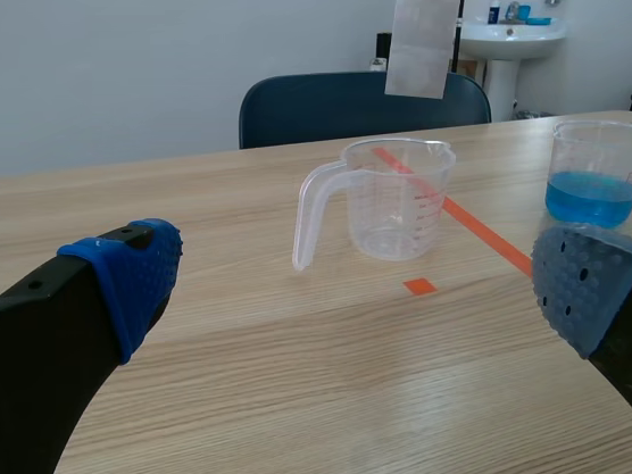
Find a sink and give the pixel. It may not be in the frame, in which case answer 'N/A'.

[509, 34]

